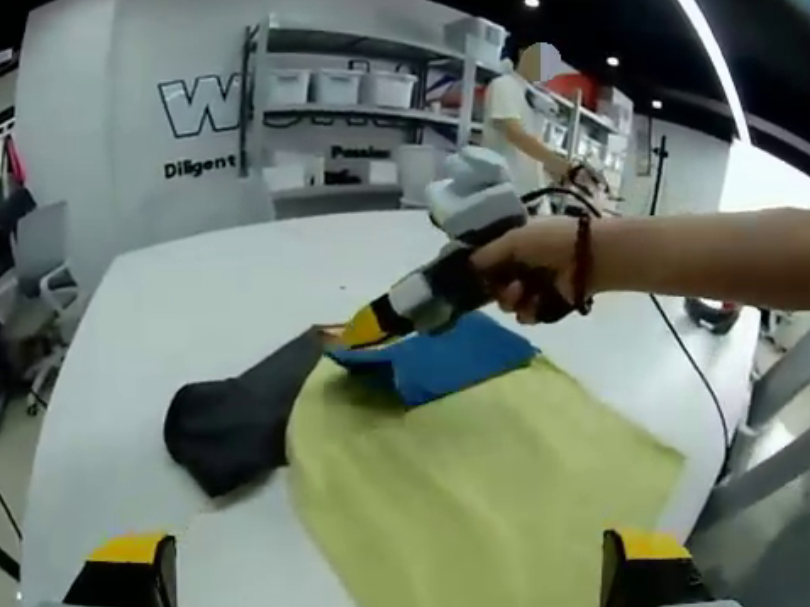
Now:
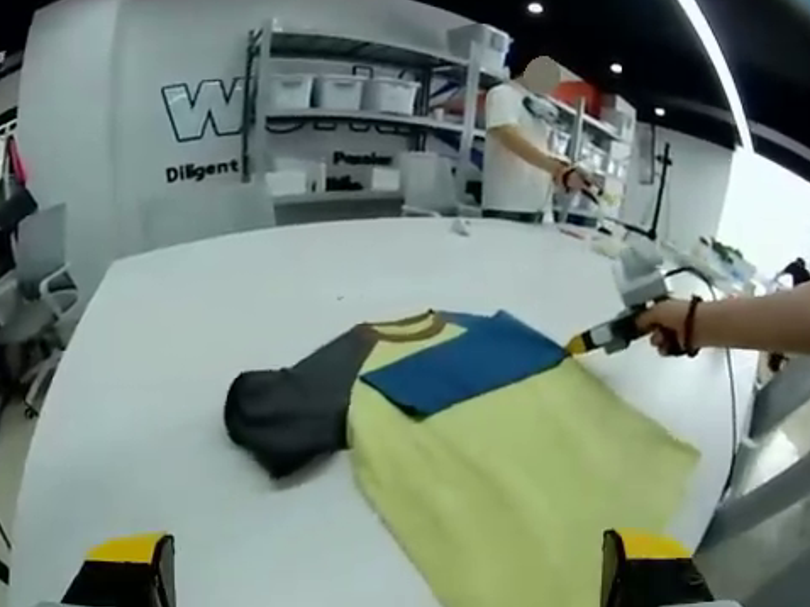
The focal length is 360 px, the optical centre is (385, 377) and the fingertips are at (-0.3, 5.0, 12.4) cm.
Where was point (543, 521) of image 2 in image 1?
[510, 534]
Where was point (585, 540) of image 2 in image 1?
[555, 557]
